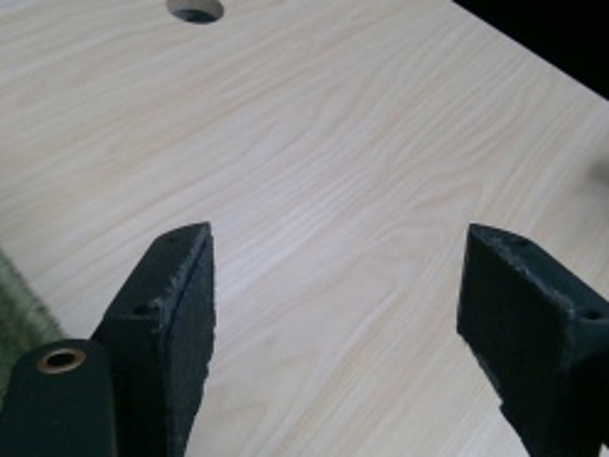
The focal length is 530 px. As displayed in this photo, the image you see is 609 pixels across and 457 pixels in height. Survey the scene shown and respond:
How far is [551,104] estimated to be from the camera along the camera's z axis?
1.627 feet

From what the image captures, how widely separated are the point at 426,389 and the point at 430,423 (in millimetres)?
19

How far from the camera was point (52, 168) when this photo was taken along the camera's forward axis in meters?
0.325

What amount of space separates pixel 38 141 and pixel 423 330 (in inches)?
10.52

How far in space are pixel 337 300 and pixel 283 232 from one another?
2.20 inches

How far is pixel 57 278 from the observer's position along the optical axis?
283 mm

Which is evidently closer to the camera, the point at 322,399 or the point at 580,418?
the point at 580,418

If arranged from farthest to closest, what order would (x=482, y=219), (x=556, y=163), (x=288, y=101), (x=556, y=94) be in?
1. (x=556, y=94)
2. (x=556, y=163)
3. (x=288, y=101)
4. (x=482, y=219)

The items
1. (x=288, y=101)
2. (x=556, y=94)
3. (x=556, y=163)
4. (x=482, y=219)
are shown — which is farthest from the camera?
(x=556, y=94)

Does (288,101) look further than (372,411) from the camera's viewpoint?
Yes

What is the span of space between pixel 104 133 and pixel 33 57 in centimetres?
9.0

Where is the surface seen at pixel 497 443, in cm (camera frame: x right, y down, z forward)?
(10.3, 11.5, 28.6)

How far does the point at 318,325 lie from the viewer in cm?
30.2

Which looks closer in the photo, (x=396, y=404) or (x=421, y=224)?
(x=396, y=404)

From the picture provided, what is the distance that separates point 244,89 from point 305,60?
0.234 ft

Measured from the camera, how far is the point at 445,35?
0.526m

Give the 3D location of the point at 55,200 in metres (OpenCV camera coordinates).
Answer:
(-0.148, -0.017, 0.312)

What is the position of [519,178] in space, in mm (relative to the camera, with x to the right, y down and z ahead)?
(169, -40, 423)

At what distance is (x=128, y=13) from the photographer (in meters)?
0.433

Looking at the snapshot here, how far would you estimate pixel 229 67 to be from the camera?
0.420 m

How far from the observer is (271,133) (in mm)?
387

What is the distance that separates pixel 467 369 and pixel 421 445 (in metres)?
0.057

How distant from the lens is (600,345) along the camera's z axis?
7.1 centimetres
